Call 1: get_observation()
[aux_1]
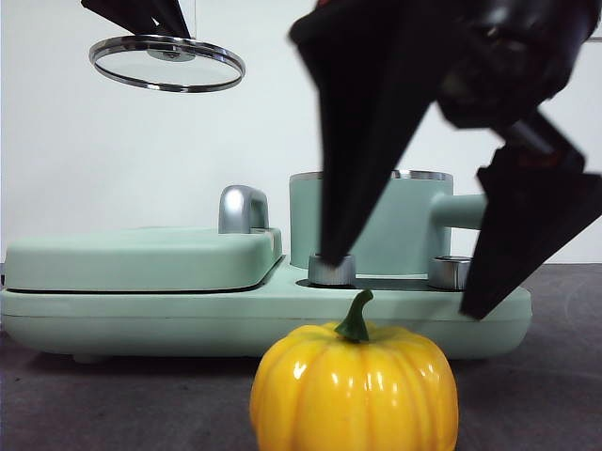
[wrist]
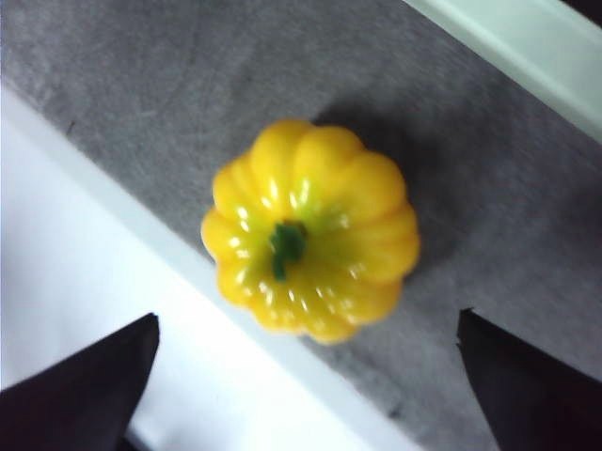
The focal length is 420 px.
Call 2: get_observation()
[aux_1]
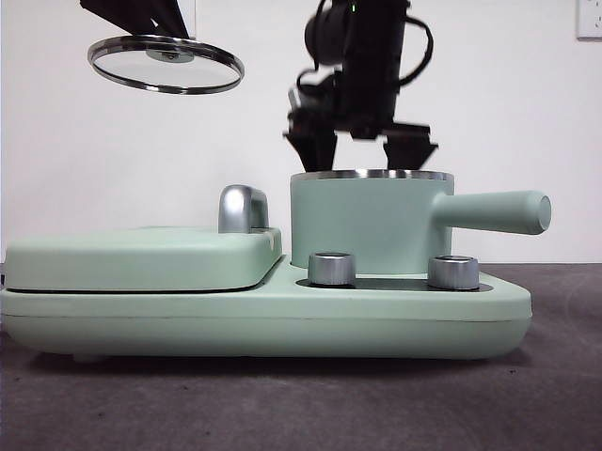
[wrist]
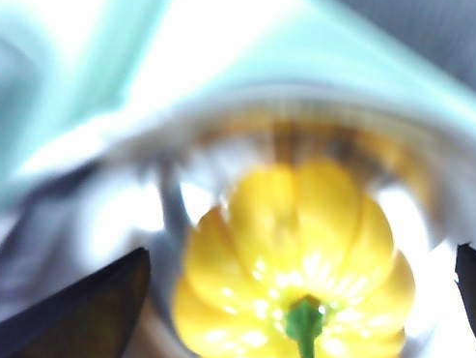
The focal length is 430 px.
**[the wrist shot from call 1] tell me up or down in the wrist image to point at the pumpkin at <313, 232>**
up

